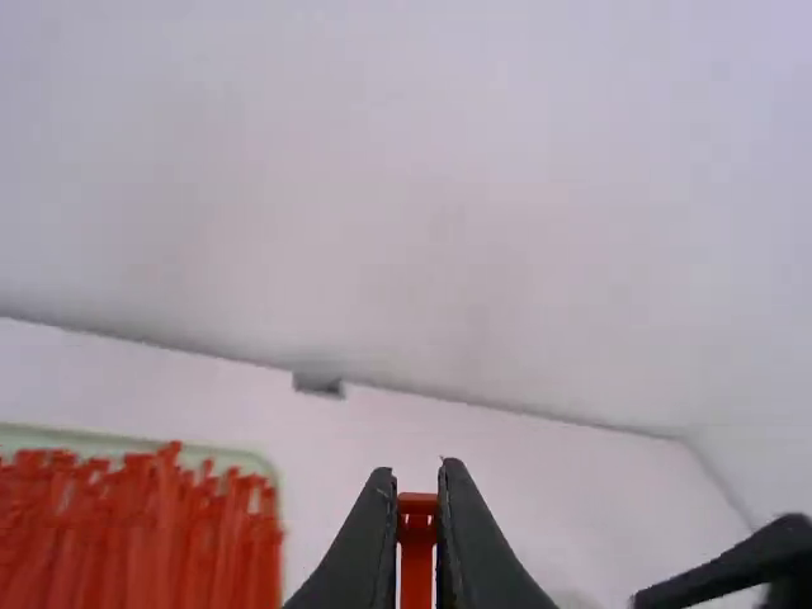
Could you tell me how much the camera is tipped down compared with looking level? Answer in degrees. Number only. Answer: 28
